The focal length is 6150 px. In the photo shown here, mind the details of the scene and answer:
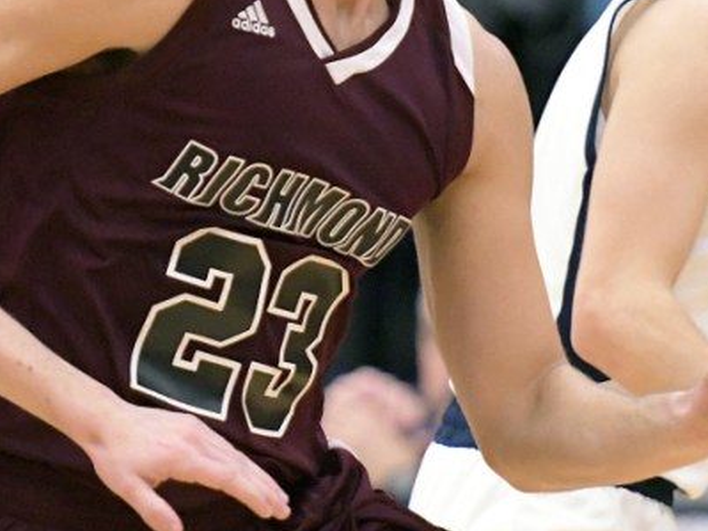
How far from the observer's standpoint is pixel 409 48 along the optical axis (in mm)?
9788

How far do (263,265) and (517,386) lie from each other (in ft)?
1.96

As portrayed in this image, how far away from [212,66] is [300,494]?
2.62 ft

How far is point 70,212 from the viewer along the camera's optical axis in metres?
9.56

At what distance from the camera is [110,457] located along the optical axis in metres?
8.99

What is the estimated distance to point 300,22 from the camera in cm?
958

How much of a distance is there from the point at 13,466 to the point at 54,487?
11 cm

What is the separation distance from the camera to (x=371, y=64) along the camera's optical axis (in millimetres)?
9685

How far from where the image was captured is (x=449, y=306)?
10.2m

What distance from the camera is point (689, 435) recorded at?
368 inches

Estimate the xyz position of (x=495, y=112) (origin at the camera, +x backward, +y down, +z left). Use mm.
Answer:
(-10005, -248, -231)

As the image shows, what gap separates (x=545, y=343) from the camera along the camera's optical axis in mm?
10088

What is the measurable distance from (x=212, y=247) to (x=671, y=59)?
2.69ft

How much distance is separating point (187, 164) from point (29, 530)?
669 mm

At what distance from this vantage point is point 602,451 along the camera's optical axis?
965 cm

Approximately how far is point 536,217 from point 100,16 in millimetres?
1620

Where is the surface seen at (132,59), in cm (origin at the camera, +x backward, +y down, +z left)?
(-948, -32, 34)

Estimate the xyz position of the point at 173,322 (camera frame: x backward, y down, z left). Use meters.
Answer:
(-9.58, 0.09, 0.28)
